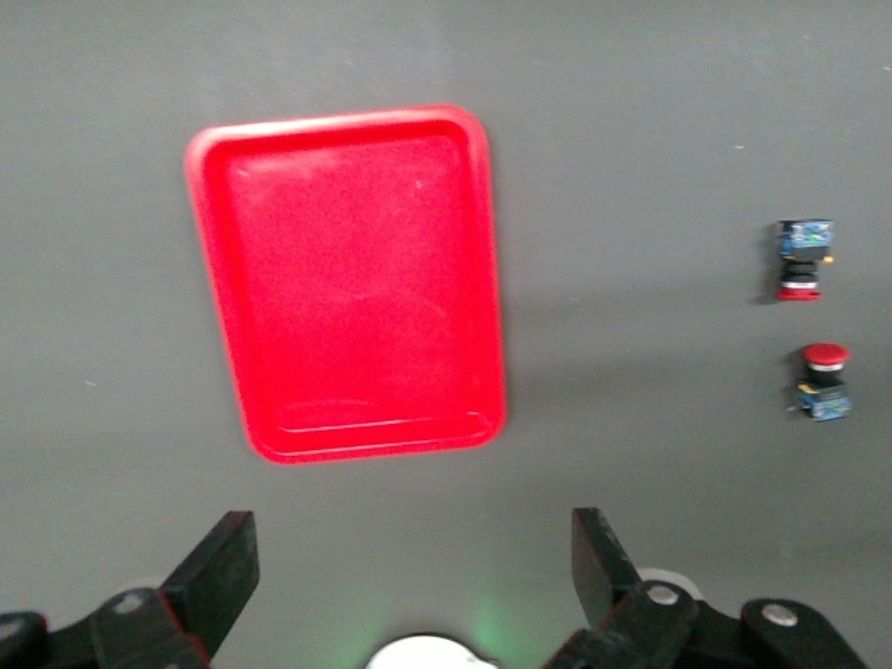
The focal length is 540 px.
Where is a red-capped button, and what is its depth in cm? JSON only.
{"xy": [825, 354], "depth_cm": 55.6}
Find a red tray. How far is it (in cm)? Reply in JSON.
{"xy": [344, 226], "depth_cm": 51.9}
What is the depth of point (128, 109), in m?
0.482
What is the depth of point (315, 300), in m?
0.540
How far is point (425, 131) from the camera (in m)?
0.487
